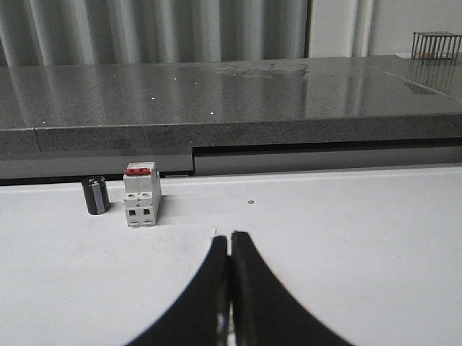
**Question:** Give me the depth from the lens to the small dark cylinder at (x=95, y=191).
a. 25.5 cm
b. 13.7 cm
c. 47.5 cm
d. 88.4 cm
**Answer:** c

